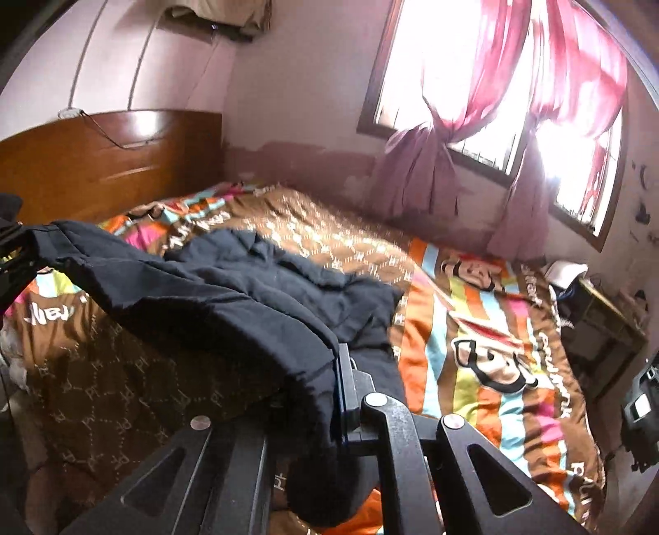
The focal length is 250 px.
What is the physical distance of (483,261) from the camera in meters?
1.119

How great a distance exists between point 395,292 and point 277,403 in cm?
54.5

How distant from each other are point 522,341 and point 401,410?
3.079ft

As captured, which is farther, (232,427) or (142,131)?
(142,131)

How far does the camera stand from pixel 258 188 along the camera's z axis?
45.47 inches

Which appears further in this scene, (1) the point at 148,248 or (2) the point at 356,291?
(1) the point at 148,248

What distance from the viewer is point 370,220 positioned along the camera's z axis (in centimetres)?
128.4

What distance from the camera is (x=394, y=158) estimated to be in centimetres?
112.5

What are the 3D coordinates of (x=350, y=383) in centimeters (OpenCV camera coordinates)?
(0.9, 3.5, 8.6)

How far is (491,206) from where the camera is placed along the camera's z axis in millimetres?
1111

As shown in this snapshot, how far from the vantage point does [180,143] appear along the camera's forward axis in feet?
3.364

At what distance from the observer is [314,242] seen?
0.806m

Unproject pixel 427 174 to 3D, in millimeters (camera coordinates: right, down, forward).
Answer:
(513, -560, 1104)

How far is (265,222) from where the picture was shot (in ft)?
2.764

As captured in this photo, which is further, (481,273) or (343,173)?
(343,173)

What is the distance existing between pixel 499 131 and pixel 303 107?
3.731 feet

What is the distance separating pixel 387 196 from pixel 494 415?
1085mm

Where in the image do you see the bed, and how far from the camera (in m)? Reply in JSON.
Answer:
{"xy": [494, 329], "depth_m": 0.704}
